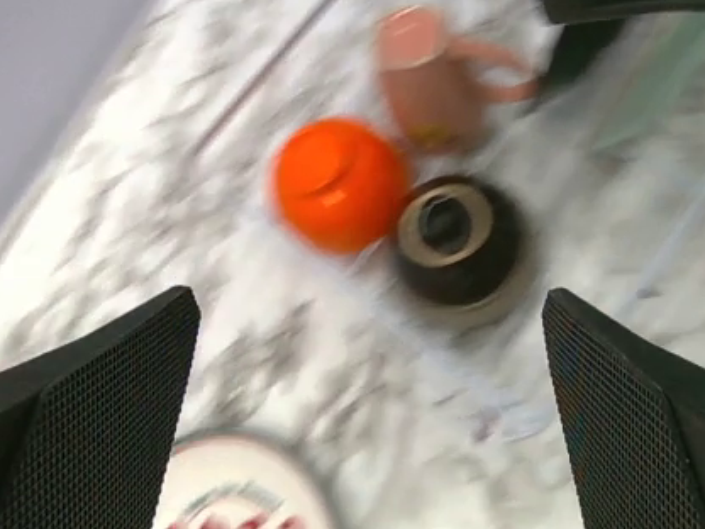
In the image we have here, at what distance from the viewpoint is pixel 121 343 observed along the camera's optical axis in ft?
0.373

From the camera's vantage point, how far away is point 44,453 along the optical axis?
0.298ft

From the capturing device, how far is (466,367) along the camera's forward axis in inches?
18.98

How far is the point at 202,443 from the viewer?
0.534 m

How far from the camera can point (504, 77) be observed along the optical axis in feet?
1.582

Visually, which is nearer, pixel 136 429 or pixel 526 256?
pixel 136 429

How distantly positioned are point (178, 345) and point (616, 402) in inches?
3.39

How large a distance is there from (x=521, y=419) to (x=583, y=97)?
0.842ft

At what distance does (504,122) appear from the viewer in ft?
1.745

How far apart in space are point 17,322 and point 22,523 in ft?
2.009

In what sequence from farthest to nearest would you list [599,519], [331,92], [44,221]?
[44,221] → [331,92] → [599,519]

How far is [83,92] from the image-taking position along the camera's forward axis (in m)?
0.703

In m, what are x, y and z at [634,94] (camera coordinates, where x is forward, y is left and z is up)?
(0.500, -0.222, 0.134)

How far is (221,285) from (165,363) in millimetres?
447

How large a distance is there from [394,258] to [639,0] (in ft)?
1.009

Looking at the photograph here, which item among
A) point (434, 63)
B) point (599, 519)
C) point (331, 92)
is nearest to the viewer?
point (599, 519)

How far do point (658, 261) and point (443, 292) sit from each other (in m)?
0.163

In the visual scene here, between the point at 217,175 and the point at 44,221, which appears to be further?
the point at 44,221

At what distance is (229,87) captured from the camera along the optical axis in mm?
642

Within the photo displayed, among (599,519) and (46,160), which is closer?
(599,519)

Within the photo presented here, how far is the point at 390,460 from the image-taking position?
481 mm

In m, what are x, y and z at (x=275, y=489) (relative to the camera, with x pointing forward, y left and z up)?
(0.503, 0.056, -0.164)

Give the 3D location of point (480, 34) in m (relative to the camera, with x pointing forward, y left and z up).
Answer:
(0.566, -0.113, 0.202)
